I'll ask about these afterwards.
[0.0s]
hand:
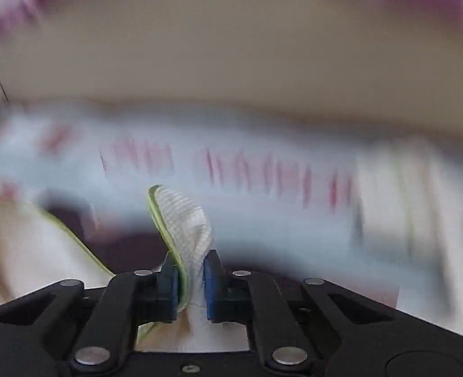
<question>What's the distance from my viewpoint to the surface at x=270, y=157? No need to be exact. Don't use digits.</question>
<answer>Thirty-one centimetres</answer>
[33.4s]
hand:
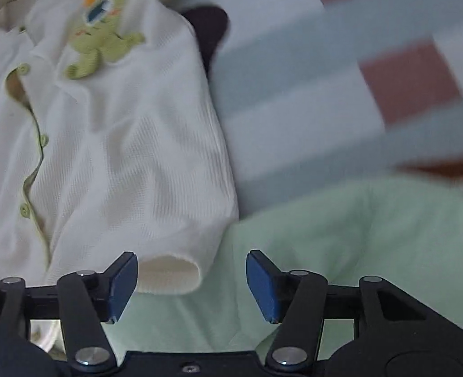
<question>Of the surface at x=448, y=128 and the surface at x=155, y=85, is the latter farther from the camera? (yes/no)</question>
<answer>Yes</answer>
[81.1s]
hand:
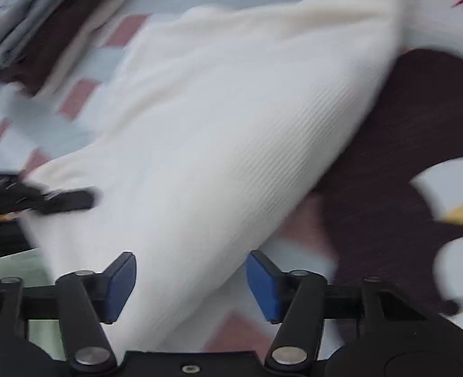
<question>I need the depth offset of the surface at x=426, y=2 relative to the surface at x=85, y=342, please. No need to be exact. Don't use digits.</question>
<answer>Twenty centimetres</answer>
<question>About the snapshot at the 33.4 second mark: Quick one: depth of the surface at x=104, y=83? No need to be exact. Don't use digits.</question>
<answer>Thirty-three centimetres</answer>
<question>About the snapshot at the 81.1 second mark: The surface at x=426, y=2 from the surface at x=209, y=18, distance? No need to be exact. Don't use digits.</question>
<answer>Twenty-three centimetres</answer>
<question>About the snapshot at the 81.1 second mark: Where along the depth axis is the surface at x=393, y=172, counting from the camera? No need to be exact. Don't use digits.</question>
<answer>Twenty-three centimetres</answer>
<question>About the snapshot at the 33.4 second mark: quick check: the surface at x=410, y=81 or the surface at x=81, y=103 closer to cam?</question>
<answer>The surface at x=410, y=81</answer>
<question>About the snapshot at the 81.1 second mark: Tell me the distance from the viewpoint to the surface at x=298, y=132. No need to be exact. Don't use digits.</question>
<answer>Twenty-two centimetres</answer>
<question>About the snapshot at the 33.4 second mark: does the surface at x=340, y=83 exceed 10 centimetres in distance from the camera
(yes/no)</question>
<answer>Yes</answer>
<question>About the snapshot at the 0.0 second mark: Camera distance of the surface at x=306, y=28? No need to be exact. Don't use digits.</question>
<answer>Twenty-seven centimetres</answer>
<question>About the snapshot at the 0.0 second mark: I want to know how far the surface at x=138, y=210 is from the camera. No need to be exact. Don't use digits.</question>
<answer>Twenty-nine centimetres</answer>
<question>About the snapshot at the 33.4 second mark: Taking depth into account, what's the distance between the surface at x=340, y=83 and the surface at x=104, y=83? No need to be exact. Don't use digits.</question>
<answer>Twenty-four centimetres</answer>
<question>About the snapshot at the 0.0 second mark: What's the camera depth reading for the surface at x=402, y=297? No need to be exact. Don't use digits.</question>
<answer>Nineteen centimetres</answer>
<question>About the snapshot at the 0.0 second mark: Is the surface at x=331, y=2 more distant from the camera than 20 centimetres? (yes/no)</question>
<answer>Yes</answer>
